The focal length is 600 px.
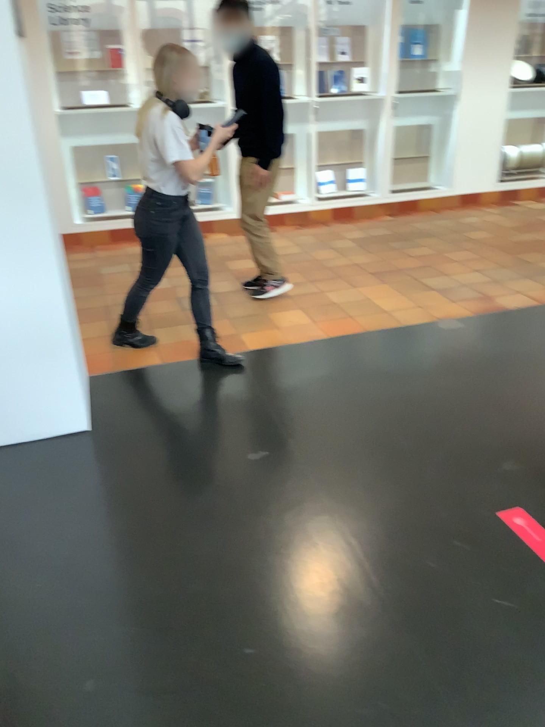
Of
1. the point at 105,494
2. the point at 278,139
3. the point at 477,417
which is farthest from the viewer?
the point at 278,139

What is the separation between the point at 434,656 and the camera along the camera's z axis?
164 cm

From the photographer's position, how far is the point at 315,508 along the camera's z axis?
2215mm

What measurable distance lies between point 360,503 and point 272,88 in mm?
2576

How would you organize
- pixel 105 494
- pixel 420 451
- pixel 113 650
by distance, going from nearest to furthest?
pixel 113 650 → pixel 105 494 → pixel 420 451

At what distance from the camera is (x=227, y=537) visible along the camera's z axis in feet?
6.84

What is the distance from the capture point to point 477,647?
1.66 meters

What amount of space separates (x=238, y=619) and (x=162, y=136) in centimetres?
211

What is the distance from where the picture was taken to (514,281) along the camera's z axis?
4344 millimetres

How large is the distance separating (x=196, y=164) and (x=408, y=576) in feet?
6.79

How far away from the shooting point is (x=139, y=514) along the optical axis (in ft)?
7.24

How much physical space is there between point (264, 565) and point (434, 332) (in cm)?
209

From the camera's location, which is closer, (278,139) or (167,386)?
(167,386)

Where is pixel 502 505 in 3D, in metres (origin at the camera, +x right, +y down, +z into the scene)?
(0.84, 0.54, 2.18)

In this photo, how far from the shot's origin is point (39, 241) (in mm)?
2320

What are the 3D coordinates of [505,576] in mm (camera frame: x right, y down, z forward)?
(734, 693, 1890)

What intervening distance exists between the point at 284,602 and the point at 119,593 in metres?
0.51

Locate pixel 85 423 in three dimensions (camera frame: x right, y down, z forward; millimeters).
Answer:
(-841, 305, 2723)

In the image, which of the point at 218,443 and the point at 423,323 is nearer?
the point at 218,443

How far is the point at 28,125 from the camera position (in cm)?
220

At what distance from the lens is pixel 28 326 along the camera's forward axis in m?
2.46

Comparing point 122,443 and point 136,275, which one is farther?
point 136,275

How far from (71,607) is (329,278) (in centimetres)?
324
